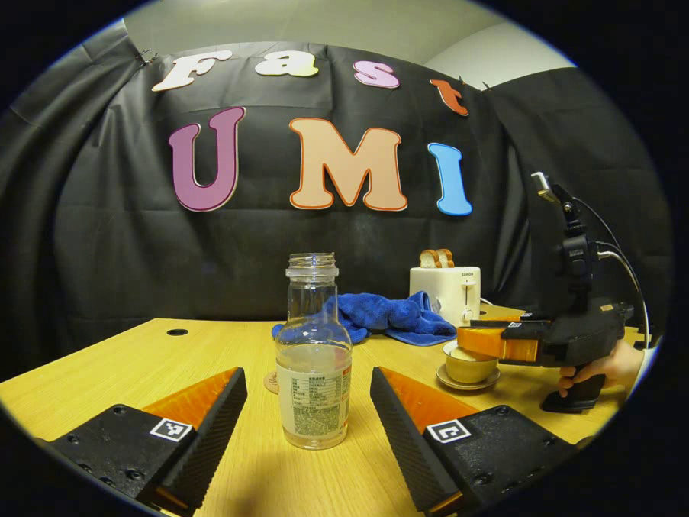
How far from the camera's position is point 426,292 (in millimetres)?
573

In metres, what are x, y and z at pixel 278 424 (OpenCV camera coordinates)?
(-0.061, 0.195, 0.189)

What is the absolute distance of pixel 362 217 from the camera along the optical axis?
65.5 centimetres

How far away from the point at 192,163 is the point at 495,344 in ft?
2.442

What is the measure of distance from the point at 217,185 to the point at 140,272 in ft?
1.173

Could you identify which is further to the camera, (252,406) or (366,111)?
(366,111)

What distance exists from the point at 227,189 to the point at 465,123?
3.045 ft

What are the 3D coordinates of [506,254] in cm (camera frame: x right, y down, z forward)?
(56.7, -2.1, 71.6)

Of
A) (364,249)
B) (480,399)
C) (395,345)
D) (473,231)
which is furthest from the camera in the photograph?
(473,231)

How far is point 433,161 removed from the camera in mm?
713

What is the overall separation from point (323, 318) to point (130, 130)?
2.851 feet

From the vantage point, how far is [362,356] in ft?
1.275

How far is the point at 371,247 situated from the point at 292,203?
25.0 centimetres

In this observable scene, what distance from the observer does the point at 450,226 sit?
2.411ft

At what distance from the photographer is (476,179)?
75.9 centimetres

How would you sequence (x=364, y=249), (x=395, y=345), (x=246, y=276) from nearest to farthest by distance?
(x=395, y=345) → (x=246, y=276) → (x=364, y=249)

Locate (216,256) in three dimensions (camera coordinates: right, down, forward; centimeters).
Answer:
(-33.0, -0.9, 56.9)

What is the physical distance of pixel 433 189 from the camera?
715mm

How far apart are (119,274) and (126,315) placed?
0.476 feet

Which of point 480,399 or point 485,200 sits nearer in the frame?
point 480,399

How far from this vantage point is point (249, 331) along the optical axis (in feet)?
1.722

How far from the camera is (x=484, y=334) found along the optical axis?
0.217 m

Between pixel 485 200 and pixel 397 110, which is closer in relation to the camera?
pixel 397 110
